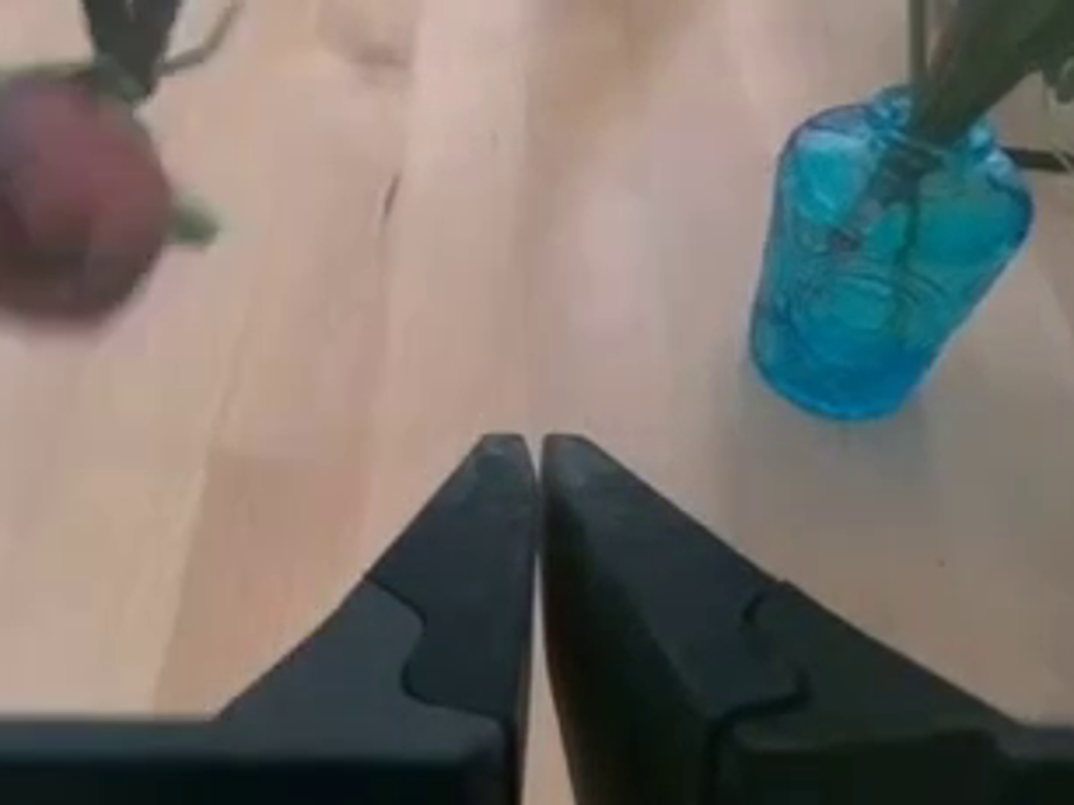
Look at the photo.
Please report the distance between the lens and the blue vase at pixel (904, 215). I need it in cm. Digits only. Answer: 30.9
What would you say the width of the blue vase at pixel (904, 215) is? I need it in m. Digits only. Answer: 0.064
